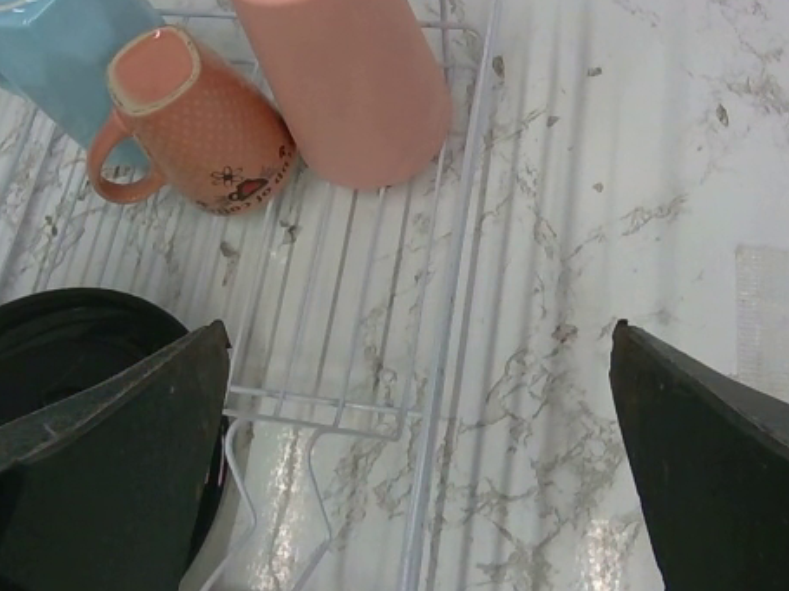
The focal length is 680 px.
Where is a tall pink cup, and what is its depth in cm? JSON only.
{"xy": [333, 32], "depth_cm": 25.8}
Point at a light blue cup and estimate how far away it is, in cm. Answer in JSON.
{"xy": [47, 14], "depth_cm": 28.9}
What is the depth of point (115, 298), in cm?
28.9
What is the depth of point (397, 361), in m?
0.351
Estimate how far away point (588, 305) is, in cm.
34.7
